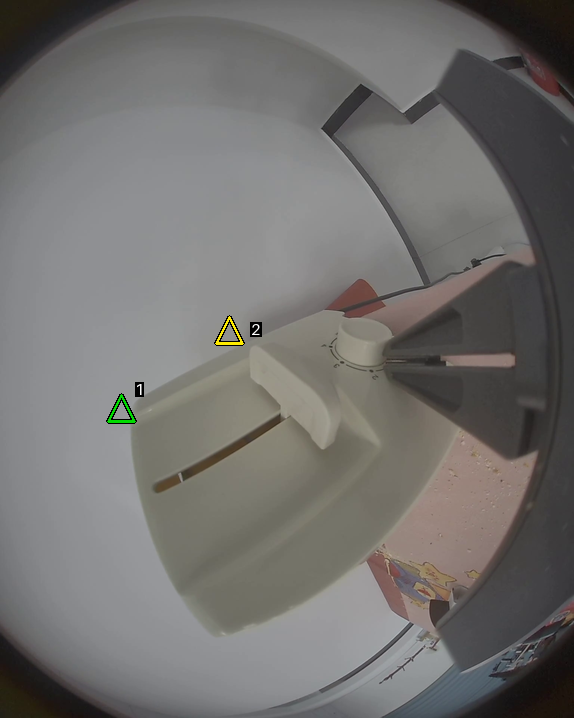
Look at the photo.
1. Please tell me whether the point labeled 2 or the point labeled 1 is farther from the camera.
The point labeled 2.
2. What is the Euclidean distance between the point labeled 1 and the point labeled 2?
17.8 cm.
